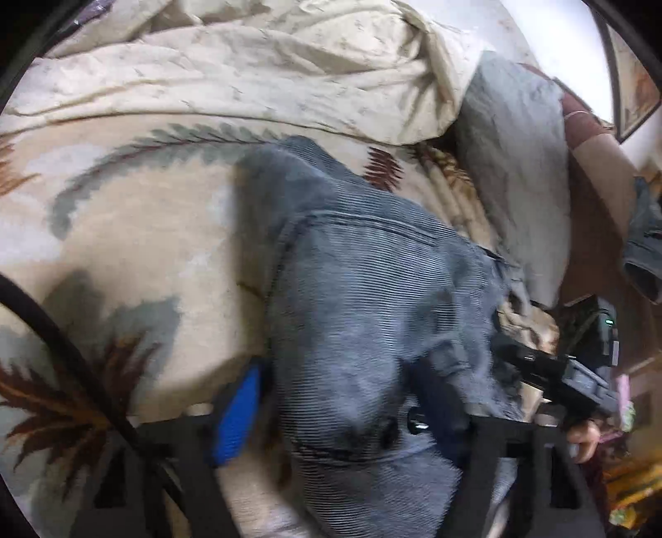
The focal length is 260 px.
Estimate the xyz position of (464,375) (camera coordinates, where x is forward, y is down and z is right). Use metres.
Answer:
(0.106, 0.041, 0.062)

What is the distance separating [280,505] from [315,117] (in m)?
0.331

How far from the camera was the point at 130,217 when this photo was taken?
0.103 meters

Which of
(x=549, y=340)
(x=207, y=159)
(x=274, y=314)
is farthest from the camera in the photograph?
(x=549, y=340)

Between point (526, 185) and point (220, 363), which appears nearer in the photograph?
point (220, 363)

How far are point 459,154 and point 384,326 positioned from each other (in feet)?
1.542

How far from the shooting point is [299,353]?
3.57 inches

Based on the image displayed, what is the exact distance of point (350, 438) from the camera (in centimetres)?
8.0

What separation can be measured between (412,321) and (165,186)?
161 millimetres

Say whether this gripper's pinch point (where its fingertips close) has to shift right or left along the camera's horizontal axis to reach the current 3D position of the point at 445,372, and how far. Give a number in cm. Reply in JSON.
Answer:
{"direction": "right", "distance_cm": 5.2}

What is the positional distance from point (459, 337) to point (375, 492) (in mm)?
88

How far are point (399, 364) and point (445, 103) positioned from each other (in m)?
0.441

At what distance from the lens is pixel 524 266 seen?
362 millimetres

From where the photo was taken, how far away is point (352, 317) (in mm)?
95

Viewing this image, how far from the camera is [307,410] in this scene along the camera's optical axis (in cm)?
8.4

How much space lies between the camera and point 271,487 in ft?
0.295

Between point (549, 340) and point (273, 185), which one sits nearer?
point (273, 185)

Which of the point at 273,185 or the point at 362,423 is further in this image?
the point at 273,185

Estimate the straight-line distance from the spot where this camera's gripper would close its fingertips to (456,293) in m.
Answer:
0.076

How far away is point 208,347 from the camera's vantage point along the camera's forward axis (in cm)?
10.7

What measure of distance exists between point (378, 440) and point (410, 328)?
2.02 inches

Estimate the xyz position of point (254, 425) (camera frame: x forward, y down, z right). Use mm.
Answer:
(102, 63, -38)

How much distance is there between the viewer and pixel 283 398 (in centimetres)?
9.2

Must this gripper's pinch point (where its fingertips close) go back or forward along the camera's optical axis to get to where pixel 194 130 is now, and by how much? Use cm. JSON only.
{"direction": "forward", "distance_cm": 2.1}

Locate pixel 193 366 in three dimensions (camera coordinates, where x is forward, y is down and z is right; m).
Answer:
(0.098, 0.035, -0.064)

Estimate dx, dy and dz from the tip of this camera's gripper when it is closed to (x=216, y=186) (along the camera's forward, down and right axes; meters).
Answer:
(0.015, -0.104, -0.079)

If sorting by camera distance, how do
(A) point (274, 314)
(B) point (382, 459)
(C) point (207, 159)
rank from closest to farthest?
(B) point (382, 459) → (A) point (274, 314) → (C) point (207, 159)
